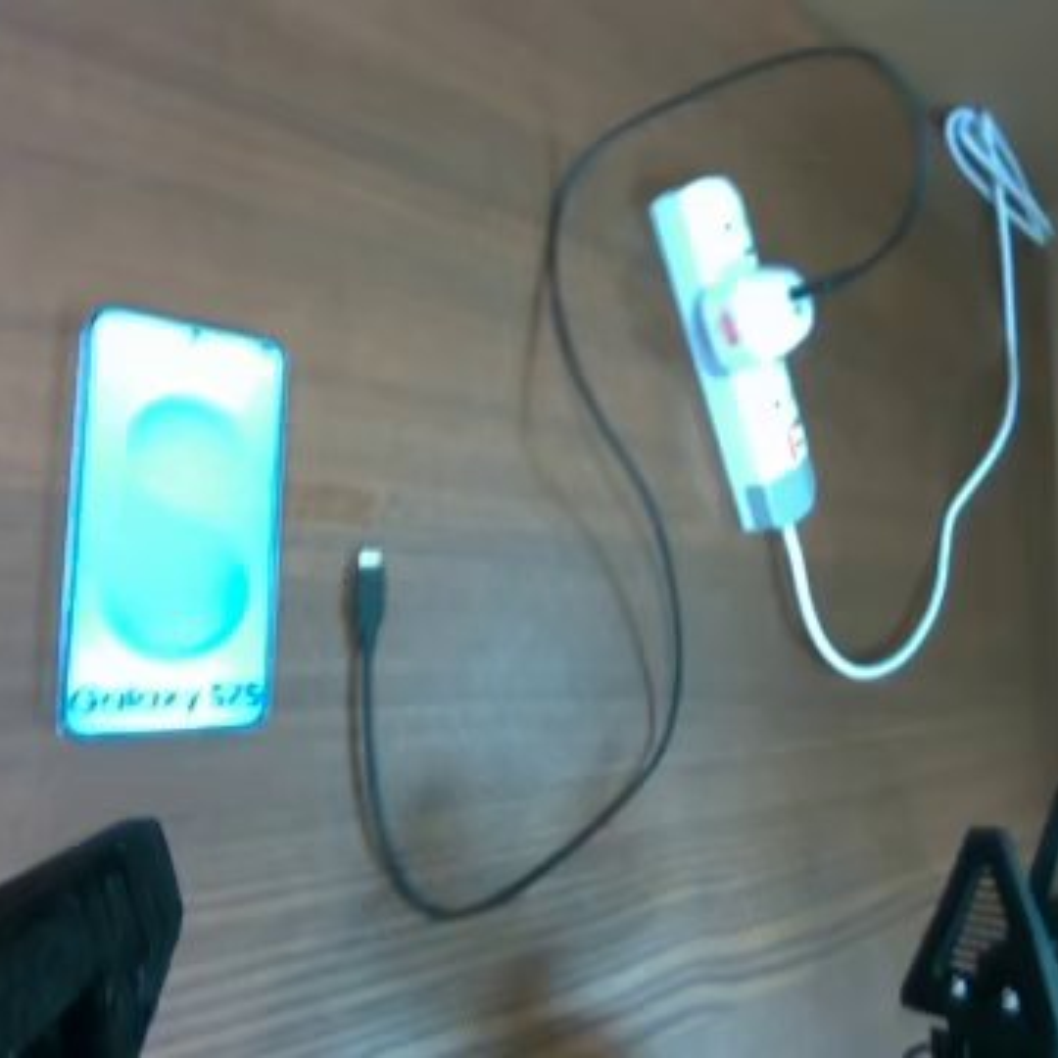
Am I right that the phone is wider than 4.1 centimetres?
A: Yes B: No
A
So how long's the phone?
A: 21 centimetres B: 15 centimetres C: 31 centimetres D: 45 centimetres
B
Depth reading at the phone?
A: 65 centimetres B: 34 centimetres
B
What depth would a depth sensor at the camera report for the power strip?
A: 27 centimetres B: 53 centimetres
B
